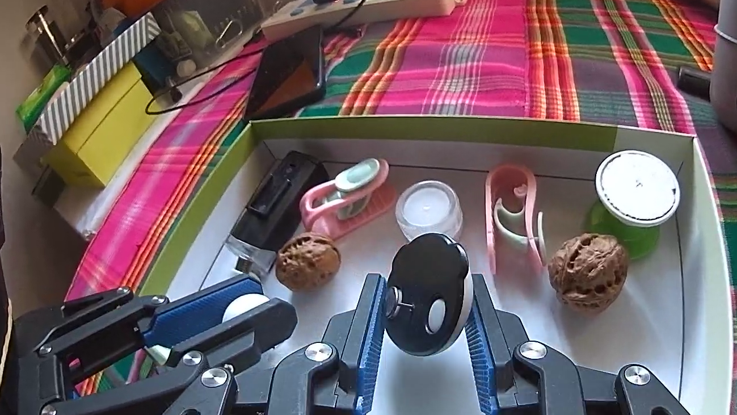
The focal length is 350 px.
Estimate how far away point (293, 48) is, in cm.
32.3
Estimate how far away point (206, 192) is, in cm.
17.1
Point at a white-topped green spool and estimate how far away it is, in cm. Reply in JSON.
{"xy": [636, 197], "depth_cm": 10.7}
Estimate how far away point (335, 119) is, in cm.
17.3
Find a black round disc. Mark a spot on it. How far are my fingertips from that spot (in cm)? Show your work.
Where the fingertips would meet: at (423, 293), depth ≈ 12.9 cm
Black round disc: at (428, 305), depth ≈ 10.2 cm
Ahead = object depth - fingertip depth = 10.2 - 12.9 = -2.7 cm
Right of the fingertips ≈ 0.1 cm
Down from the fingertips ≈ -0.4 cm
Distance = √(ahead² + right² + down²) = √((-2.7)² + 0.1² + (-0.4)²) = 2.7 cm
